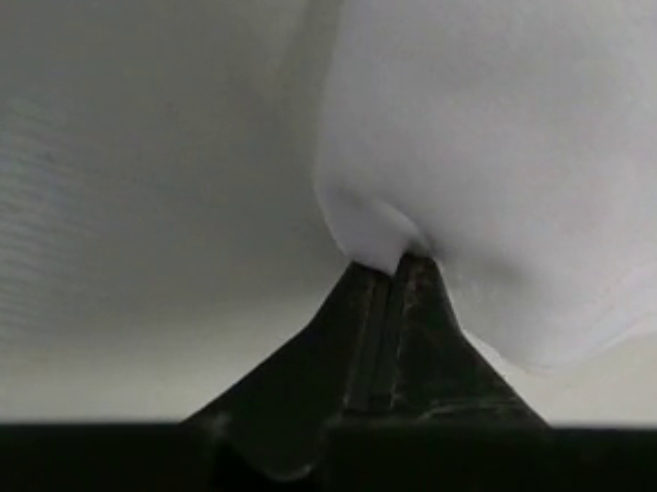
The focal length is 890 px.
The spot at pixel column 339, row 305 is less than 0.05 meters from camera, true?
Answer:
no
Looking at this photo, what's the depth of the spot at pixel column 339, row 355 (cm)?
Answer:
10.0 centimeters
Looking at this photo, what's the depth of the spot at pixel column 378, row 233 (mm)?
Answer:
142 millimeters
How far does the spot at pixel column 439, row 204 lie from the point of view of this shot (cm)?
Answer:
13.7 centimeters
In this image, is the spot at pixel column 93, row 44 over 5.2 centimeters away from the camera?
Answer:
yes
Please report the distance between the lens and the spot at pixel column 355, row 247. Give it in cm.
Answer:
14.5 centimeters
